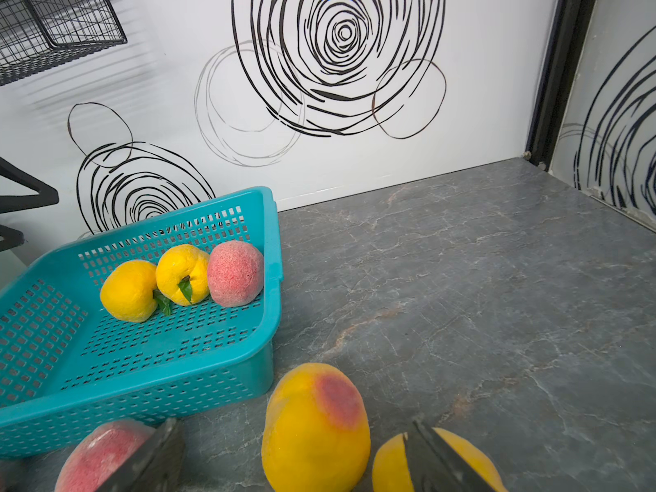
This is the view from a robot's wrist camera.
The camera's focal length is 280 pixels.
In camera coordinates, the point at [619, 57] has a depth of 40 cm.
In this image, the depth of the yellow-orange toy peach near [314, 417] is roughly 17 cm.
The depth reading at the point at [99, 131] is 48 cm.
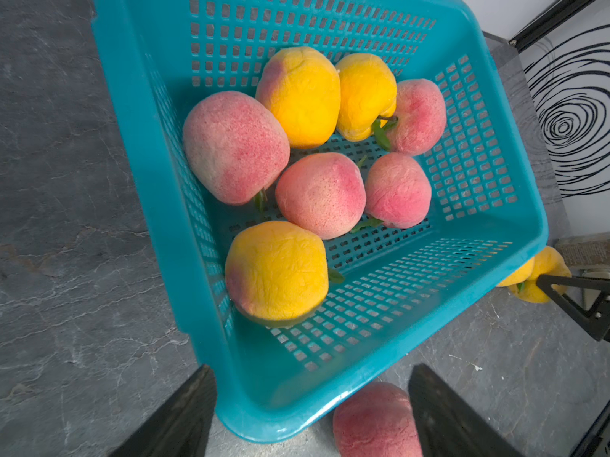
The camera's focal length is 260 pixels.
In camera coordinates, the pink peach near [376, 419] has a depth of 20 cm.
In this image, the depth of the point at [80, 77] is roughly 20 cm.
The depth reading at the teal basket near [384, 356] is 15 cm.
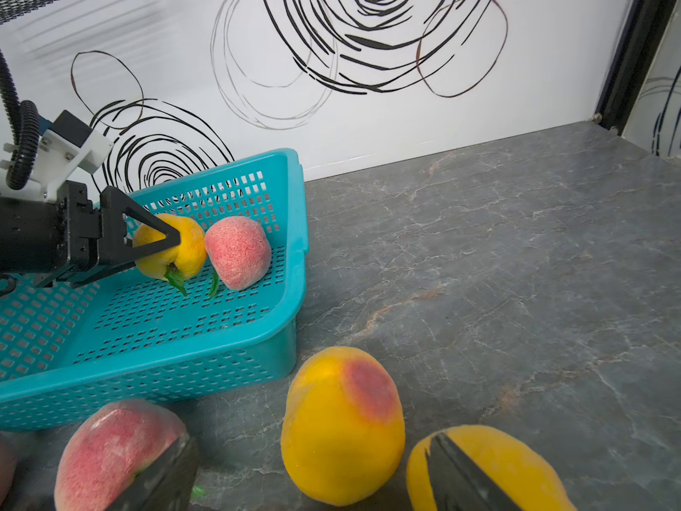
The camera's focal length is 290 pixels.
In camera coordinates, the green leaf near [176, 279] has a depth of 32 cm.
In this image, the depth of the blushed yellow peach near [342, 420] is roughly 15 cm.
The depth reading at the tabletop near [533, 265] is 29 cm.
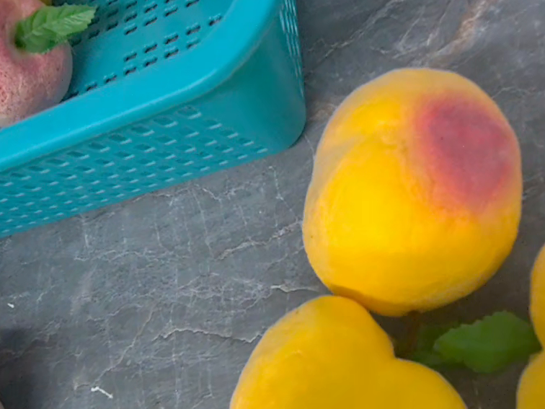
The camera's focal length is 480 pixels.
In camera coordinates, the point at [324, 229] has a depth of 15 cm.
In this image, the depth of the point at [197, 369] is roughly 23 cm.
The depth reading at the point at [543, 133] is 19 cm.
